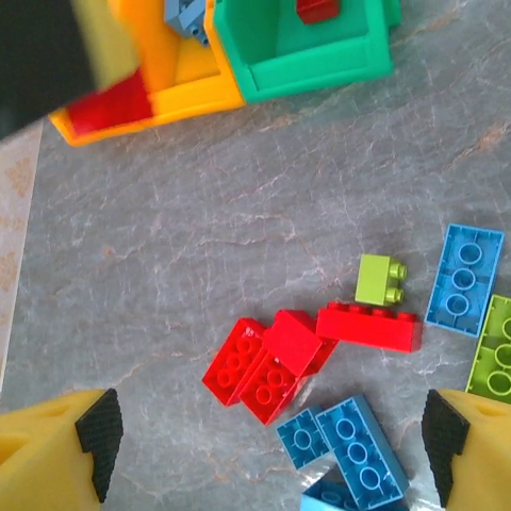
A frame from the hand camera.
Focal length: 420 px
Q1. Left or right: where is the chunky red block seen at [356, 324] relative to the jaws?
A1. Going by the photo, right.

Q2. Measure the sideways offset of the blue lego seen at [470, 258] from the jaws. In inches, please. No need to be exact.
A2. 5 in to the right.

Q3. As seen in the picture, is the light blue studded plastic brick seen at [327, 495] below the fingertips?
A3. Yes.

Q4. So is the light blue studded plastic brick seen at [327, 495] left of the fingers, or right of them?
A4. The light blue studded plastic brick seen at [327, 495]? right.

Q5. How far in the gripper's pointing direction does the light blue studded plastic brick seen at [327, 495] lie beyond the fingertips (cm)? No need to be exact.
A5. Around 11 cm forward.

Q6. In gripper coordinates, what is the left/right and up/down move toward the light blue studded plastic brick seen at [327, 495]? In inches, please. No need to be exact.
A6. The sideways and vertical offset from the gripper's axis to the light blue studded plastic brick seen at [327, 495] is 2 in to the right and 8 in down.

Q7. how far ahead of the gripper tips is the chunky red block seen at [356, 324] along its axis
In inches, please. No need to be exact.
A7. About 6 in.

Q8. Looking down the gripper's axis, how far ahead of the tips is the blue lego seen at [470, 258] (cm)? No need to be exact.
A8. That'd be 16 cm.

